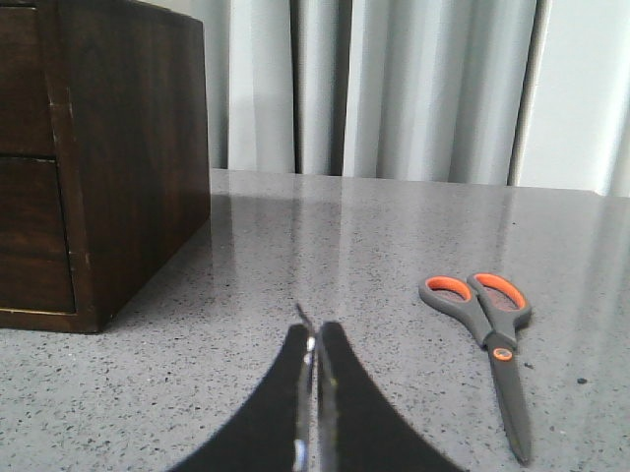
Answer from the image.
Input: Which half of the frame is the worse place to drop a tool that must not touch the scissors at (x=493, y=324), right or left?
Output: Right
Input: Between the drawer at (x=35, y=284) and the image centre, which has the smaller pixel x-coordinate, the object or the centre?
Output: The object
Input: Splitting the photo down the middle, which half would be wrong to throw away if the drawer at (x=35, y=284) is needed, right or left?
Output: Left
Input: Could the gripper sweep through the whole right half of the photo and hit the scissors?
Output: Yes
